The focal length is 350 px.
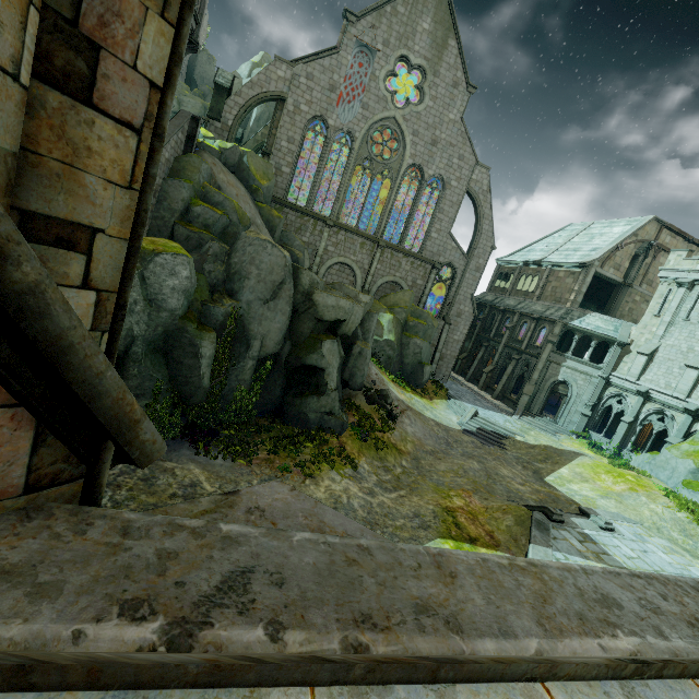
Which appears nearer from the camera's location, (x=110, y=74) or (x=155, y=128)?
(x=110, y=74)

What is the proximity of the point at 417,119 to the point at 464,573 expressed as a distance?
34.3 meters

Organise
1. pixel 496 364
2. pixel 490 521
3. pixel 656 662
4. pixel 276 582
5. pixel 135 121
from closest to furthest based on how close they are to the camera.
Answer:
pixel 276 582 < pixel 656 662 < pixel 135 121 < pixel 490 521 < pixel 496 364

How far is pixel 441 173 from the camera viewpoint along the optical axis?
30.7 metres

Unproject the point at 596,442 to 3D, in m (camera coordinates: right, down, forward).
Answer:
(19.67, 7.43, 27.80)

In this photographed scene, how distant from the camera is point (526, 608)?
6.70 feet

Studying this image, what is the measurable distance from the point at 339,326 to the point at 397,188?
1779 cm

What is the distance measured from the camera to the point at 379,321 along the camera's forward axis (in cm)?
2795

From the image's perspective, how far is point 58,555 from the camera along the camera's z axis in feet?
4.70

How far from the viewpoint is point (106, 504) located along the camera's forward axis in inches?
364

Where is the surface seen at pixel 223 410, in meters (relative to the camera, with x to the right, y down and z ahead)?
(-5.54, 2.66, 15.34)

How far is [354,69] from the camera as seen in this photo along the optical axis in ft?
88.8

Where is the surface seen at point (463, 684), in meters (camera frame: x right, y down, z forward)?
(0.57, 1.66, 1.73)

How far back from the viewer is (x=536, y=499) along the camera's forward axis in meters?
18.2

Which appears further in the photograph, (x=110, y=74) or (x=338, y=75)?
(x=338, y=75)

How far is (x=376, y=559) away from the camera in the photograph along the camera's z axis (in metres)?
2.01

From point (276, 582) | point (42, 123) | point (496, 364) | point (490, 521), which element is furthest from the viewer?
point (496, 364)

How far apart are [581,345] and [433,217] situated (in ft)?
87.2

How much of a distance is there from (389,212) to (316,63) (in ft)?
39.6

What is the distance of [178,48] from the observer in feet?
9.82

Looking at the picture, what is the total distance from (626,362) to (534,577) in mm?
33674

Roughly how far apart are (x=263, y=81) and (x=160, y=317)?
23.3 meters

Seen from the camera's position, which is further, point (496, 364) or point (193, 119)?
point (496, 364)
